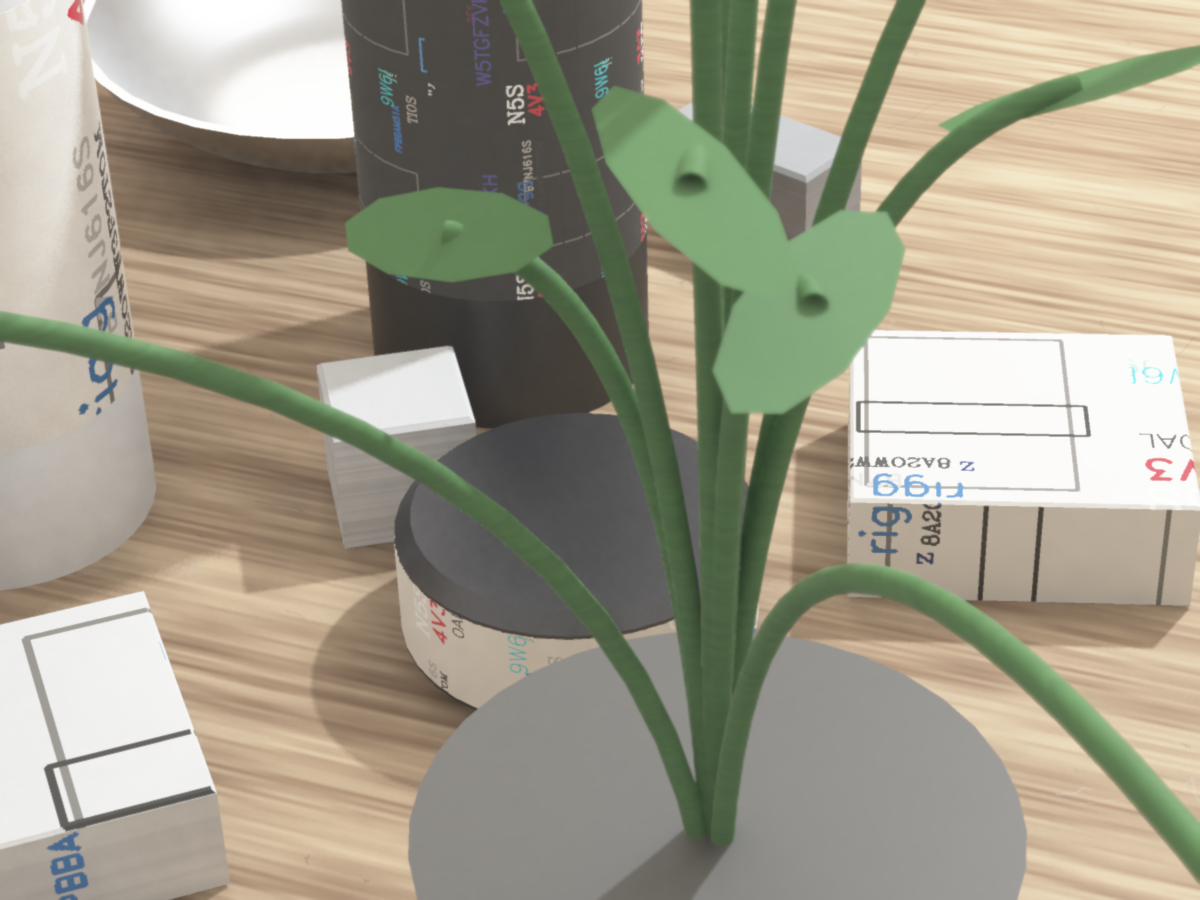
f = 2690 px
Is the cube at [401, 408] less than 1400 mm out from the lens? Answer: yes
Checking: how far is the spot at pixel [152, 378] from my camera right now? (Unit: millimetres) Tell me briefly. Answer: Roughly 736 mm.
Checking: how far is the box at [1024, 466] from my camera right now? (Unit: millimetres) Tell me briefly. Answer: Looks like 640 mm.
